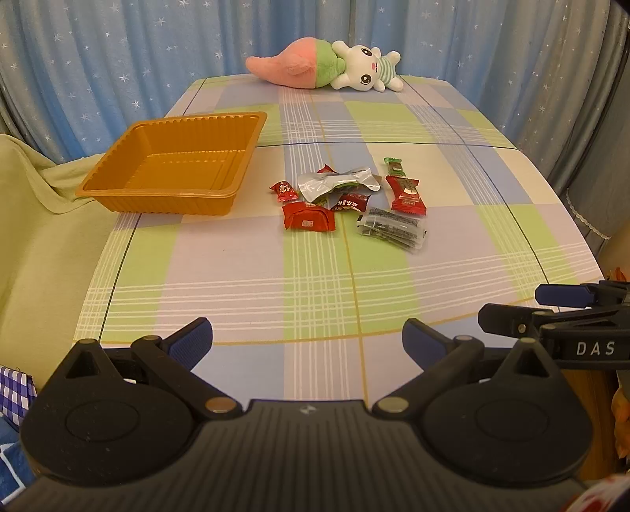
Estimate how far from the lens the plaid tablecloth at (244, 252) is.

35.1 cm

How far do you reckon the small green-wrapped candy at (395, 166) is from pixel (249, 27)?

65.5 cm

Find the distance between the crumpled silver pouch at (339, 182) and the camera.

39.2 cm

How far are the red snack packet at (309, 221) and the longer red-wrapped bar at (408, 195) from each other?

14.0 cm

What's the camera depth reading for the small green-wrapped candy at (395, 166)?

44.0 cm

depth of the small red candy at (282, 190)

39.7 cm

How far does the orange plastic tray at (158, 205) lie from the point of view of this shot?

36.3 cm

So how far away from us is the red snack packet at (309, 221) in this picture?

36.1 cm

